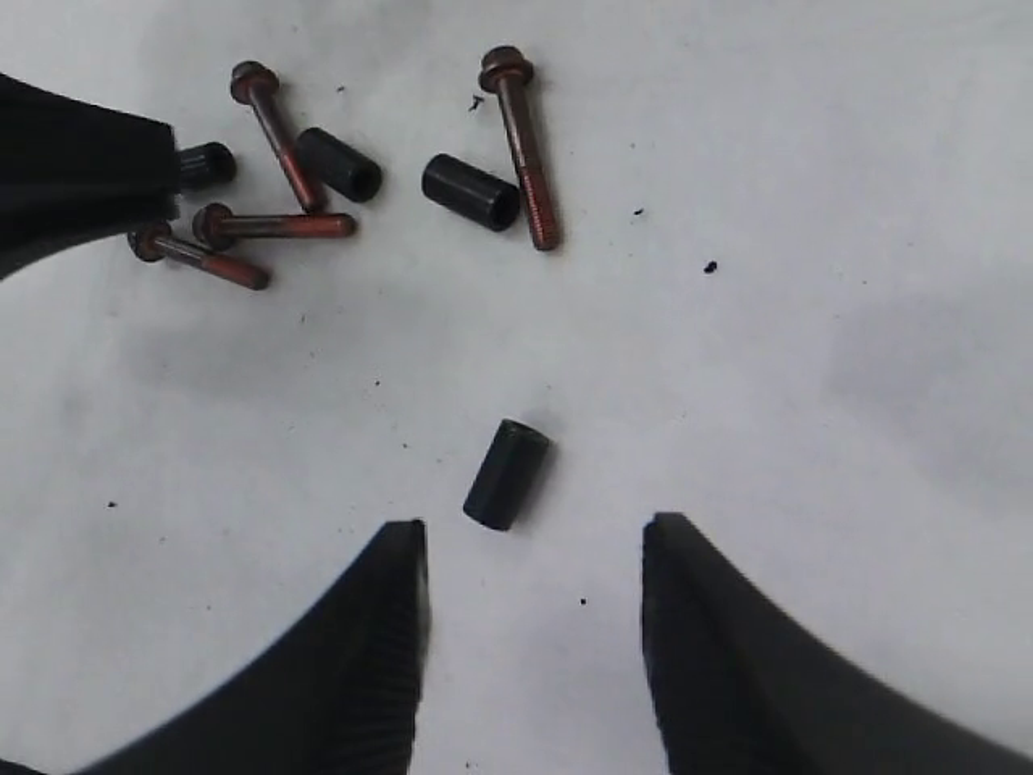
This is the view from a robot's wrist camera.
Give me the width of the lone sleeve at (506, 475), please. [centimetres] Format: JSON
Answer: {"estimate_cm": 2}
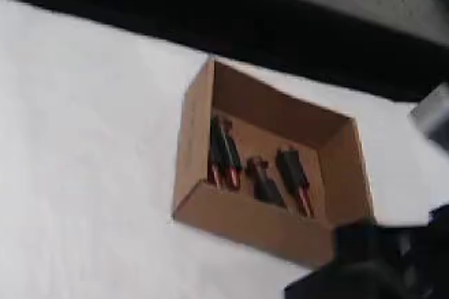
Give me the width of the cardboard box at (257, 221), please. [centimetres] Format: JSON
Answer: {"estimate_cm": 16}
